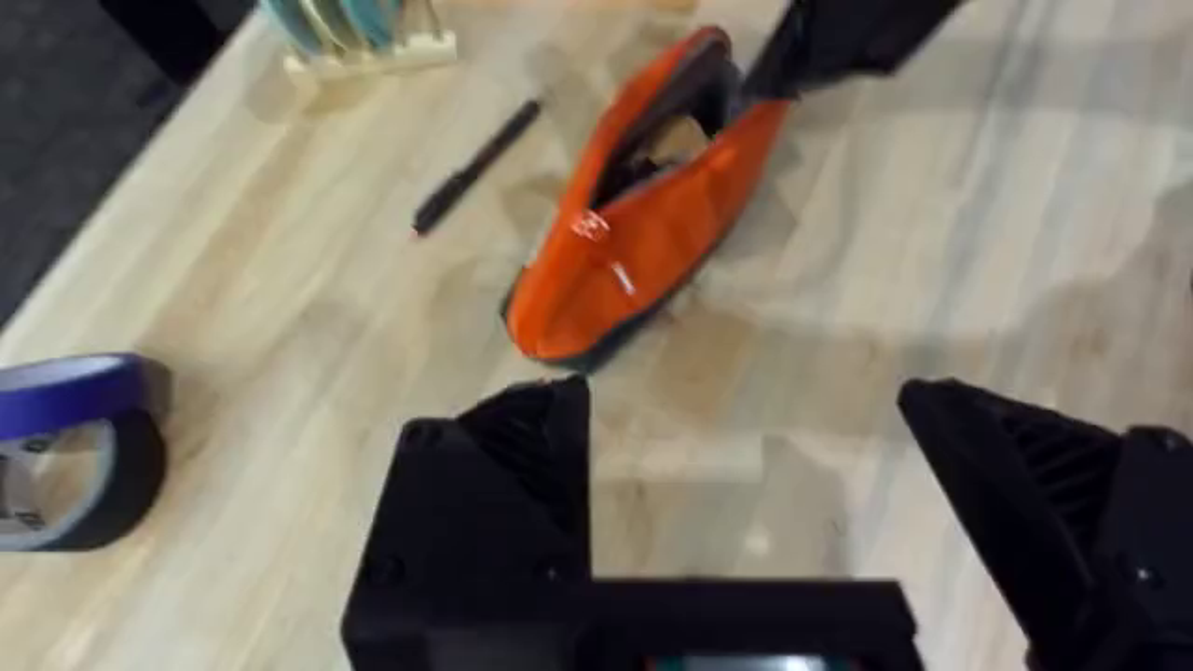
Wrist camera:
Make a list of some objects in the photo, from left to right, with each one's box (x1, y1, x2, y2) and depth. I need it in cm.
1. black tape roll: [0, 410, 166, 552]; 39.2 cm
2. blue tape roll: [0, 354, 149, 440]; 35.6 cm
3. dish rack: [283, 0, 459, 80]; 49.6 cm
4. black pen: [412, 99, 542, 235]; 46.7 cm

